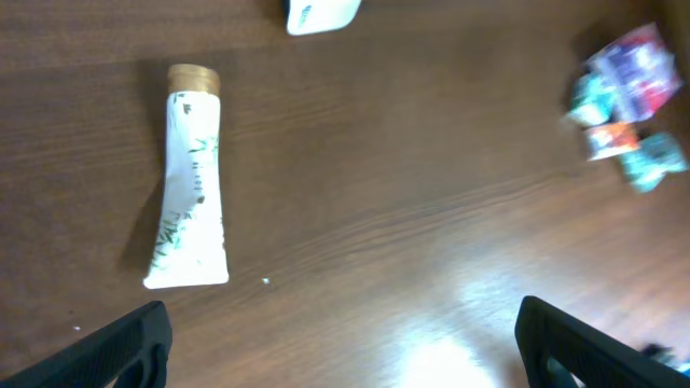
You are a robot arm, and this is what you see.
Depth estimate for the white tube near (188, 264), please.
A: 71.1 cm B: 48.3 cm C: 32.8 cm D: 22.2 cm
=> C
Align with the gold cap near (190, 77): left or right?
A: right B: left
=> B
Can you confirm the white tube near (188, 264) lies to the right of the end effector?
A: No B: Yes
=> A
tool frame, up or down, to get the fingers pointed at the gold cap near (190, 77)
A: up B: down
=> A
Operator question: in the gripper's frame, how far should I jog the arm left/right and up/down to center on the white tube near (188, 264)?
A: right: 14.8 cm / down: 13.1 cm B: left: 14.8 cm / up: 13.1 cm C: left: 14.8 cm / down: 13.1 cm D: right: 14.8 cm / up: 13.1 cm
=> C
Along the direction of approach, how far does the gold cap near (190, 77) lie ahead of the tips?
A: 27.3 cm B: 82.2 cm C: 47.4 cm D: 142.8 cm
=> A
